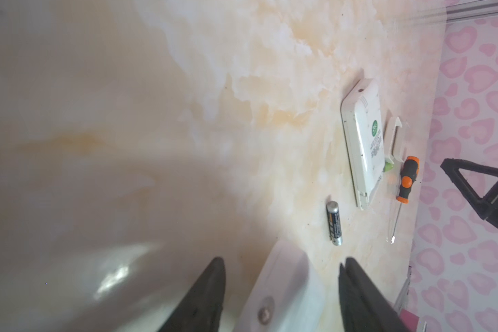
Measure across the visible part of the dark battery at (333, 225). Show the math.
Actual size ~ 4.5 cm
Edge pixels: (331, 197), (336, 245)
Apparent size = sqrt((336 - 331)**2 + (245 - 197)**2) = 48 px
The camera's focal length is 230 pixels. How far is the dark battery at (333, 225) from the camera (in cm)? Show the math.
Depth = focal length * actual size / apparent size = 230 * 4.5 / 48 = 21.6 cm
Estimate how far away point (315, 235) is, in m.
0.190
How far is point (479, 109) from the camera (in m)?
0.640
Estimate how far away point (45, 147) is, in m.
0.063
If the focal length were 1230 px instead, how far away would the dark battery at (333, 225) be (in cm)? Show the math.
Depth = focal length * actual size / apparent size = 1230 * 4.5 / 48 = 115.3 cm
